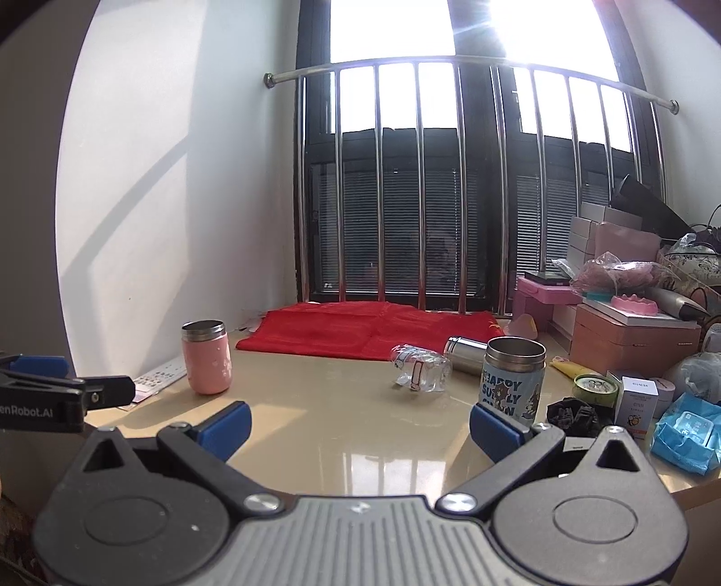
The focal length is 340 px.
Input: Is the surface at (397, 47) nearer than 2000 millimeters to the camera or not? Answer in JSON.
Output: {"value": true}
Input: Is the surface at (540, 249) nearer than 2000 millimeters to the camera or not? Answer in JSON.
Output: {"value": true}
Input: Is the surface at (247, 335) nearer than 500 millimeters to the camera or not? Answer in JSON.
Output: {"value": false}
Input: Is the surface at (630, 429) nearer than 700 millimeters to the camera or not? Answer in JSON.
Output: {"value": true}
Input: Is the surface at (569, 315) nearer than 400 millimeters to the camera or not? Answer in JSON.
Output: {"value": false}
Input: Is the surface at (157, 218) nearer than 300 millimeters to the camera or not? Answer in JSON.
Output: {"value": false}
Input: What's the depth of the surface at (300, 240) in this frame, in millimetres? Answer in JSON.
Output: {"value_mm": 1083}
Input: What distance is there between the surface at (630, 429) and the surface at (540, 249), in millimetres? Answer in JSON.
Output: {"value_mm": 728}
